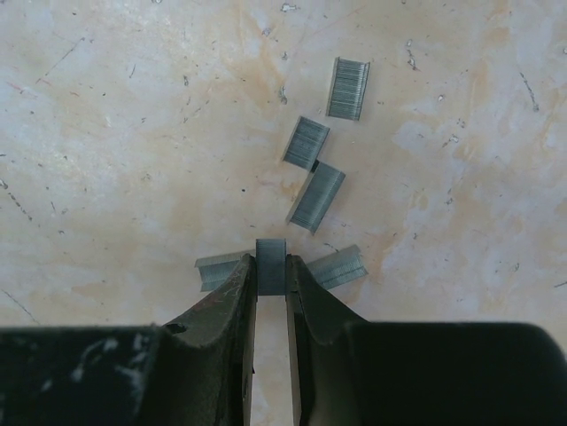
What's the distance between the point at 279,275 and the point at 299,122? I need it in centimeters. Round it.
That's roughly 7cm.
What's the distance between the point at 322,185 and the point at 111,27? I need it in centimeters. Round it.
That's roughly 10cm.
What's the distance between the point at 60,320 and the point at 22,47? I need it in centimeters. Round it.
That's roughly 11cm.
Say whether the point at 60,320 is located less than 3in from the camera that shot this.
no
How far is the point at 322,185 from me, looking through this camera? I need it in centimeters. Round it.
About 15cm from the camera.
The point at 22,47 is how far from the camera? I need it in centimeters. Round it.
Roughly 12cm.
